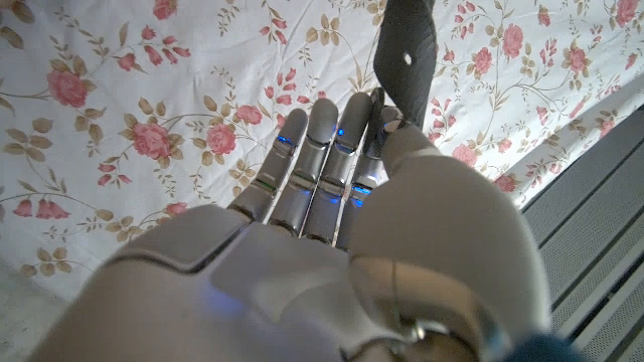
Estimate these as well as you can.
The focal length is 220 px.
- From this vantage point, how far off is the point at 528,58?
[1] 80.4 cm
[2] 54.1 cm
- [2] 54.1 cm
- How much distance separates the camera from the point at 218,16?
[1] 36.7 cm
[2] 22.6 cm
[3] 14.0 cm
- [1] 36.7 cm
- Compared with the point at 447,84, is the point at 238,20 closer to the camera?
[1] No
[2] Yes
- [2] Yes
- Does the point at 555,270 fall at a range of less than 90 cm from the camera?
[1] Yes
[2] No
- [2] No
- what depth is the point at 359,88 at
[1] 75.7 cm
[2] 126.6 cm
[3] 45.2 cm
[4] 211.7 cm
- [3] 45.2 cm
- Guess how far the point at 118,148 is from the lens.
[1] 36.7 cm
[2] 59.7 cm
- [1] 36.7 cm
